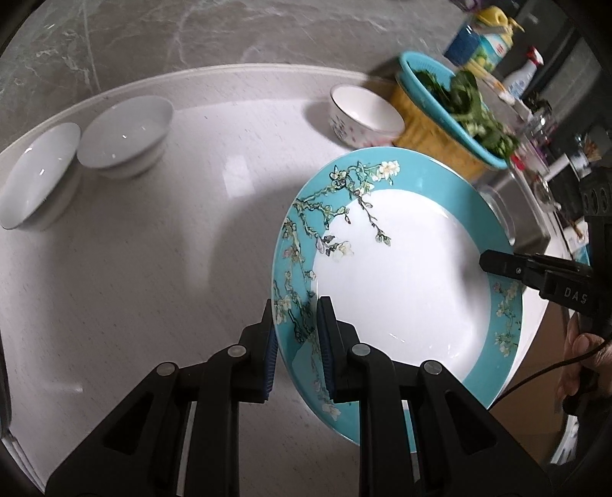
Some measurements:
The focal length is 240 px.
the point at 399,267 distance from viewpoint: 16.7 centimetres.
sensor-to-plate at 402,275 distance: 16.6 centimetres.
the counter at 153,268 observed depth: 19.9 centimetres.
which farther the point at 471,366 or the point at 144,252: The point at 144,252.
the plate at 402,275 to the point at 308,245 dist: 7.8 centimetres.
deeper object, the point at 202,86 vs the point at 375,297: The point at 202,86.
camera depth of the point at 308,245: 14.3 centimetres.
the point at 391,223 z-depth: 17.3 centimetres.
